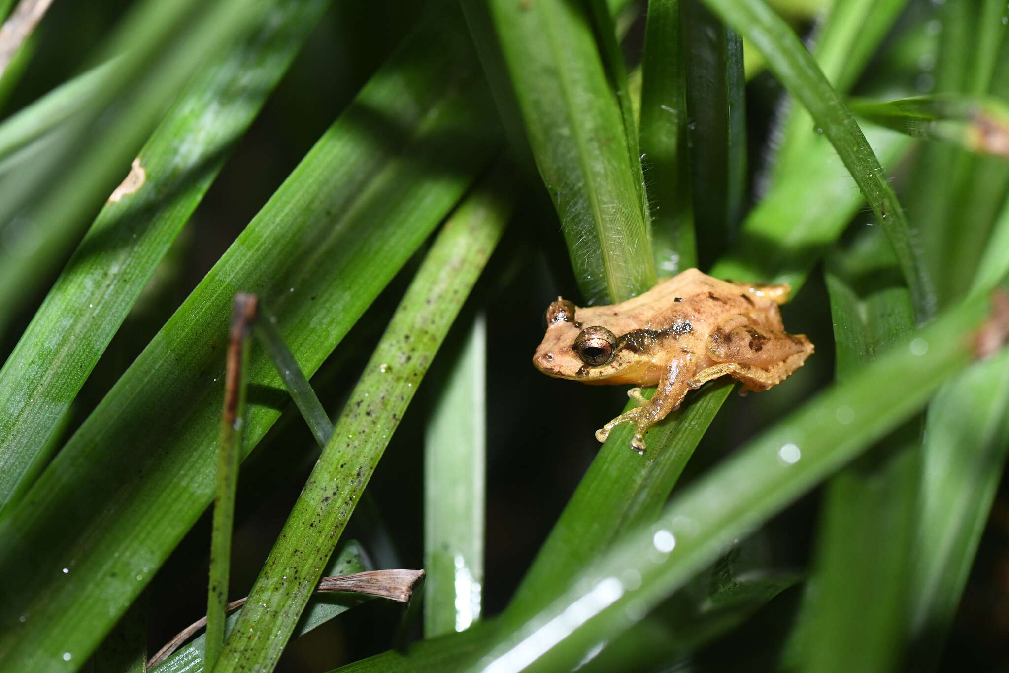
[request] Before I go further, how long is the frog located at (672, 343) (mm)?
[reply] 25 millimeters
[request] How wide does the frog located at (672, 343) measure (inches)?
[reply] 0.5 inches
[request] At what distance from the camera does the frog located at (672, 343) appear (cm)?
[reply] 7.6 centimeters
